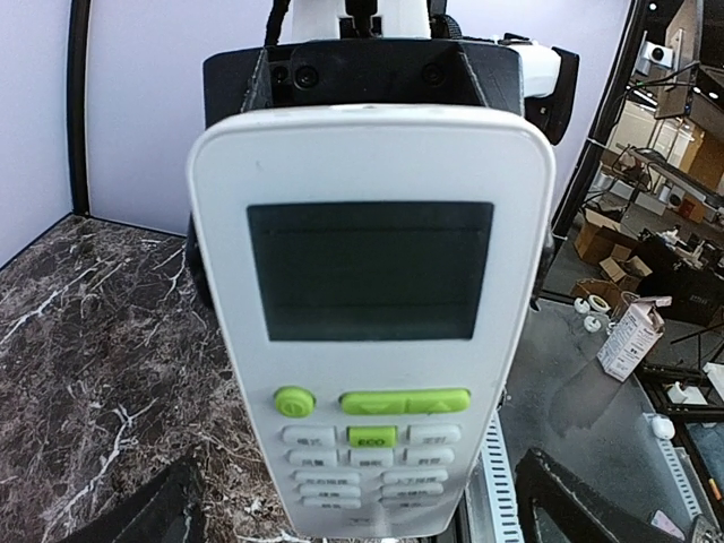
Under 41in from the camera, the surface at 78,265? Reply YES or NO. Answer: YES.
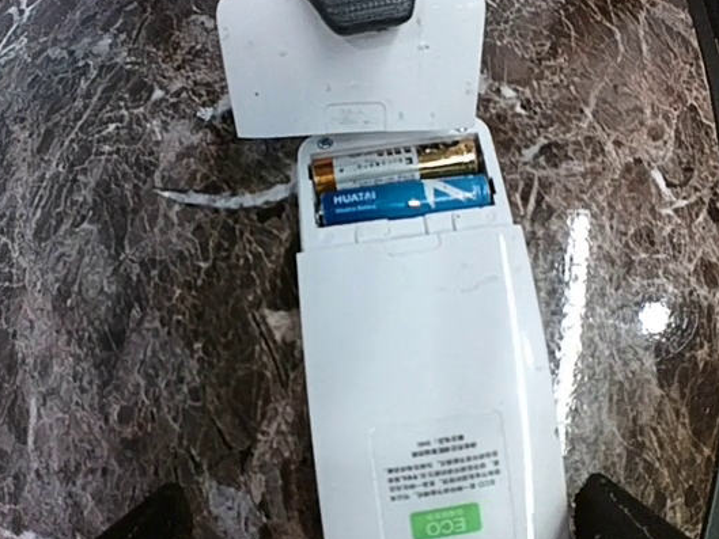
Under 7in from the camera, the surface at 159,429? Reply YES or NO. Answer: YES.
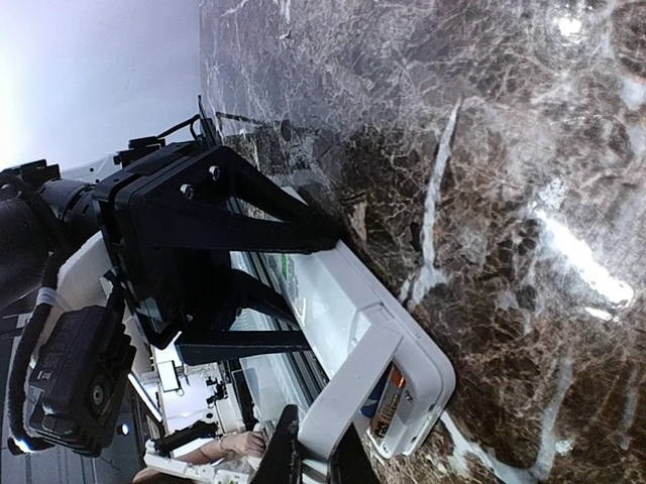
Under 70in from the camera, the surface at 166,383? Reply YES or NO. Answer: NO.
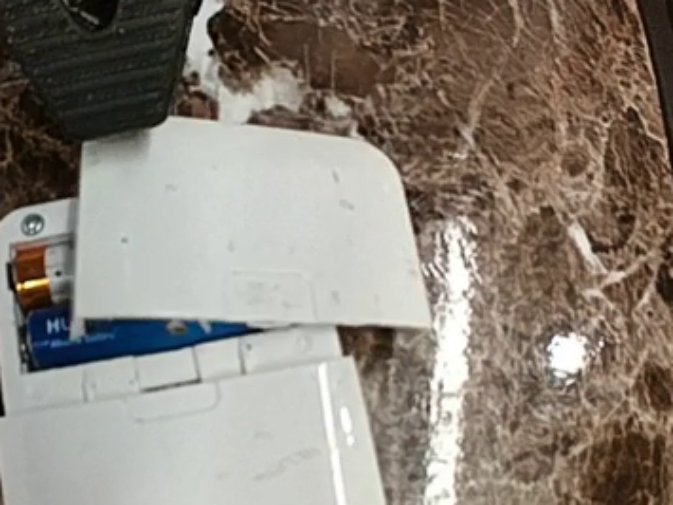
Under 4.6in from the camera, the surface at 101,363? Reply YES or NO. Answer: YES.
